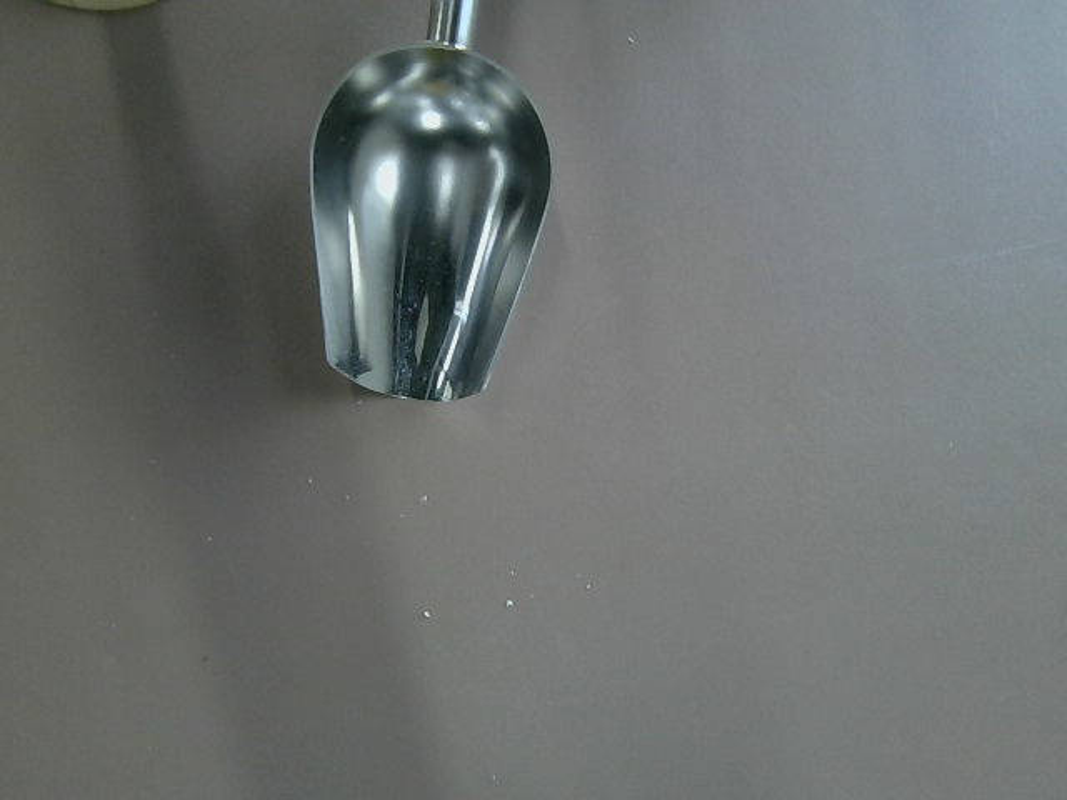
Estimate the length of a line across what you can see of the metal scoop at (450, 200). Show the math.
Real span ≈ 9.5 cm
Endpoints: (312, 200), (547, 200)
Apparent span = 547 − 312 = 235 px
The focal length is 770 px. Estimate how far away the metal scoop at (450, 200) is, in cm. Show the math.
Distance from the camera = focal length × real span / apparent span = 770 × 9.5 / 235 = 31.1 cm
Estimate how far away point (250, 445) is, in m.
0.354
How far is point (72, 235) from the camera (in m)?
0.343
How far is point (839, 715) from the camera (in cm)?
37.4
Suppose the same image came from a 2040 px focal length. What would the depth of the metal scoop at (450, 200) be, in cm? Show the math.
Distance from the camera = focal length × real span / apparent span = 2040 × 9.5 / 235 = 82.5 cm
